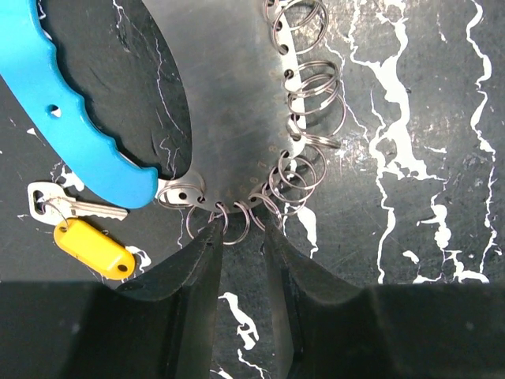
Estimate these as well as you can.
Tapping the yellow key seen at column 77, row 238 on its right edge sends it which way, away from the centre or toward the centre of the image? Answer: away from the centre
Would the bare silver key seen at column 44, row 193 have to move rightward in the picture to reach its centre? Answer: yes
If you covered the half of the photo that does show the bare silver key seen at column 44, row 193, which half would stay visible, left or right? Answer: right
